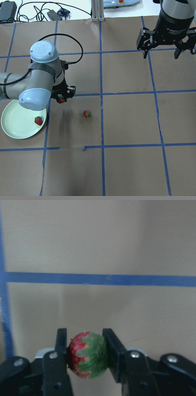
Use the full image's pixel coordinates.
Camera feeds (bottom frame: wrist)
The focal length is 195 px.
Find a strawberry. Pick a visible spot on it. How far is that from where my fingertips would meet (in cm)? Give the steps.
Where the fingertips would meet: pixel (86, 342), depth ≈ 15.9 cm
Strawberry: pixel (88, 354), depth ≈ 12.7 cm
Forward = object depth − fingertip depth = 12.7 − 15.9 = -3.2 cm
Right of the fingertips ≈ -0.1 cm
Down from the fingertips ≈ 0.0 cm
Straight-line distance = √(forward² + right² + down²) = √((-3.2)² + (-0.1)² + 0.0²) = 3.2 cm
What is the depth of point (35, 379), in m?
0.102
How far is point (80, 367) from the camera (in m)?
0.126
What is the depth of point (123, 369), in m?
0.105
